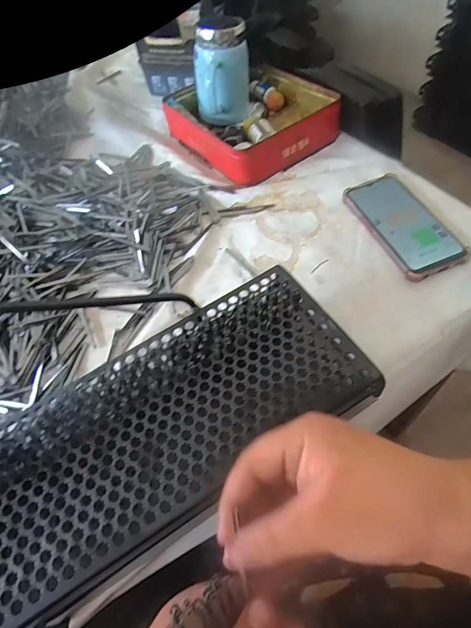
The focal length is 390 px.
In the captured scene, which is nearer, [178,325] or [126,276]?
[178,325]

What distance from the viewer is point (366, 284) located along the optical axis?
455 millimetres

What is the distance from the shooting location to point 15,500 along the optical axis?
0.947 feet

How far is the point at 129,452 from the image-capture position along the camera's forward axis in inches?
11.74

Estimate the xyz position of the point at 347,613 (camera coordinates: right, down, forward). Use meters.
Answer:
(0.074, 0.200, 0.261)

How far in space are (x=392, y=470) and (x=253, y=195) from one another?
0.441m

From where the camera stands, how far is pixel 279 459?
0.218 meters

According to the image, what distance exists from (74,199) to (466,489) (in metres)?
0.562

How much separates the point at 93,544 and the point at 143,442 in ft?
0.237

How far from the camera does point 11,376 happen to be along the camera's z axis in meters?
0.411

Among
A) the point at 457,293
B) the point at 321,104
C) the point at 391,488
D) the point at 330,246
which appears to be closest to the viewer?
the point at 391,488

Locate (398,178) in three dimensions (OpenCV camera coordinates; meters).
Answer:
(0.219, -0.183, 0.526)

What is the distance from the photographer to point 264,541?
203 millimetres

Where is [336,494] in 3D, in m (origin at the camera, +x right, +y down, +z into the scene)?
(0.050, 0.089, 0.193)

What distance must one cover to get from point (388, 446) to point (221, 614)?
12.5 cm

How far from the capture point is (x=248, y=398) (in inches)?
12.10

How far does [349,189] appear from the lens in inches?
20.60

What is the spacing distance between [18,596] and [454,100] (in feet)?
5.487

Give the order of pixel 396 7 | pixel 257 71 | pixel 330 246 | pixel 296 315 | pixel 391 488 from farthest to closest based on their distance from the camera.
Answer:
1. pixel 396 7
2. pixel 257 71
3. pixel 330 246
4. pixel 296 315
5. pixel 391 488

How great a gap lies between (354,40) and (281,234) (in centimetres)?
163.5

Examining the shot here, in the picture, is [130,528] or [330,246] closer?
[130,528]

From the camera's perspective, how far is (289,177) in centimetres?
57.6

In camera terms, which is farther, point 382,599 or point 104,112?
point 104,112
